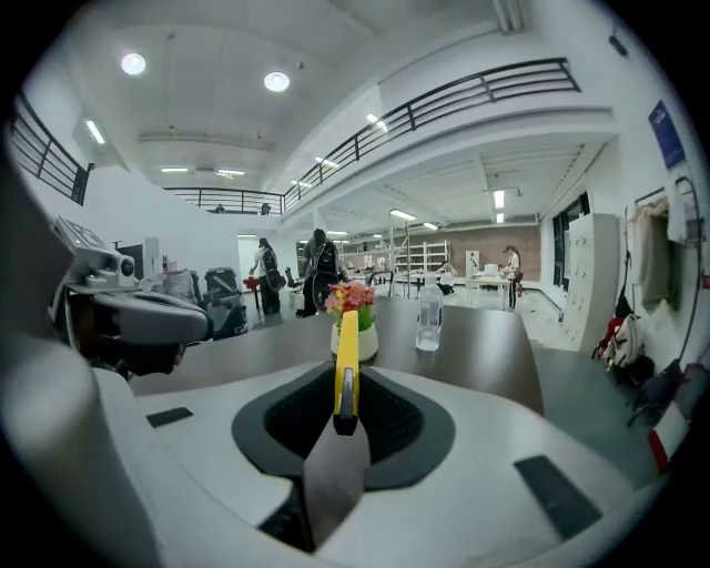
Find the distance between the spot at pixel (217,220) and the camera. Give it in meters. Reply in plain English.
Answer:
Roughly 3.11 metres from the viewpoint.
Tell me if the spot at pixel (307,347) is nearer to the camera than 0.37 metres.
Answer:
No
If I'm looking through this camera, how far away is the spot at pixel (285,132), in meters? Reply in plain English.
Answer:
That's 4.36 metres.
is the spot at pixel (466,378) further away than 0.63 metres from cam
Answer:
No
